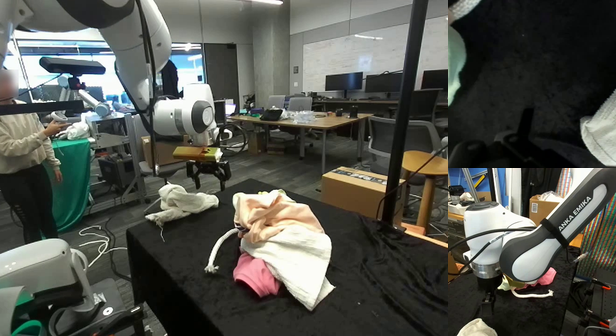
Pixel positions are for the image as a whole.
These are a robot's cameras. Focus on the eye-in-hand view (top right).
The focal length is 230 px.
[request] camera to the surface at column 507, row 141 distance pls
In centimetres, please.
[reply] 11.3 cm.
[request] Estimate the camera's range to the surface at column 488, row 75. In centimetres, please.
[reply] 26.1 cm.
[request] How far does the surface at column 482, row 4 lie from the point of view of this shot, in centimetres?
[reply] 23.1 cm.
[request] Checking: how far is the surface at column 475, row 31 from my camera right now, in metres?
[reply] 0.243 m.
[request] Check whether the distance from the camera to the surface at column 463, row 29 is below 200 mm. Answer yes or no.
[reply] No.
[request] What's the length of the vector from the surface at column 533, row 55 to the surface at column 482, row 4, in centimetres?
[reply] 7.1 cm.
